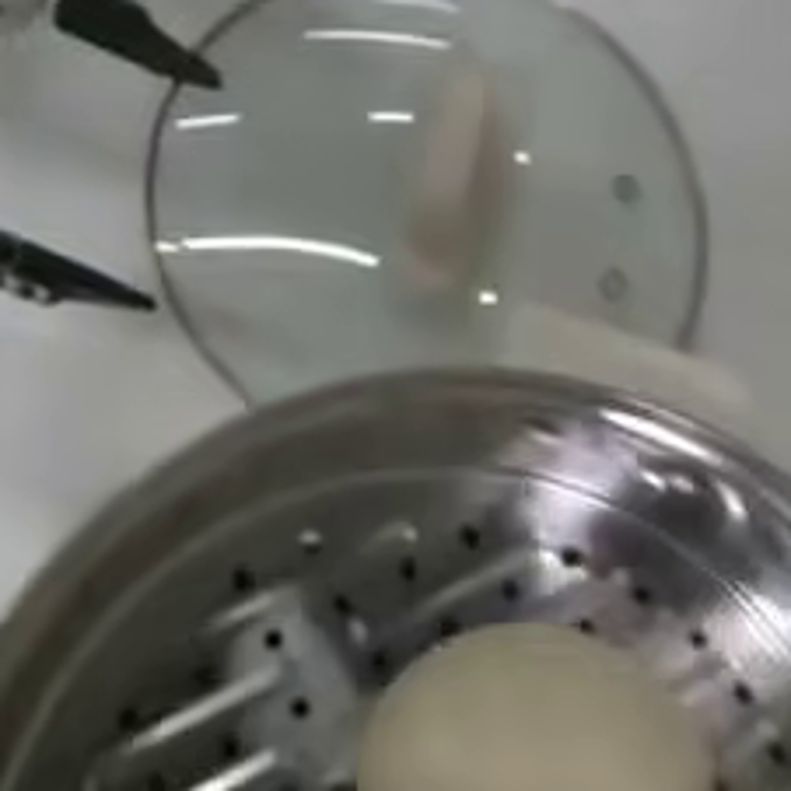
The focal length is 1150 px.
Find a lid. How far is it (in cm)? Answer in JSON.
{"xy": [425, 187], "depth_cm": 50.0}
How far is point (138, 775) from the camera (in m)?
0.343
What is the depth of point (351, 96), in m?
0.582
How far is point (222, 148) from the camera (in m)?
0.563
